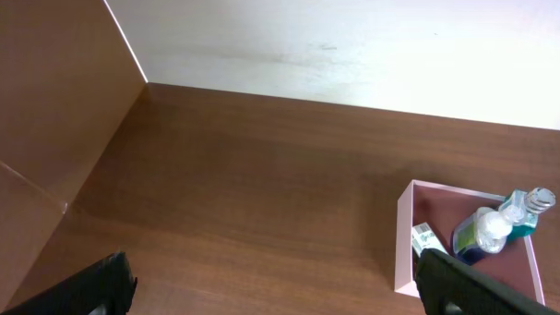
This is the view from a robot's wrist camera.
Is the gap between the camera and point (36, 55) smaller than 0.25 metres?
no
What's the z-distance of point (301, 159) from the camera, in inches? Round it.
Around 28 inches.
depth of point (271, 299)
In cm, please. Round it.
It's roughly 54 centimetres from the lens.
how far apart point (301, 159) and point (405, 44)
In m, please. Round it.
Roughly 0.33 metres in a straight line.
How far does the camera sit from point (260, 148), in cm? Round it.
Approximately 74 centimetres.
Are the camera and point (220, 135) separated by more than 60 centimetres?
yes
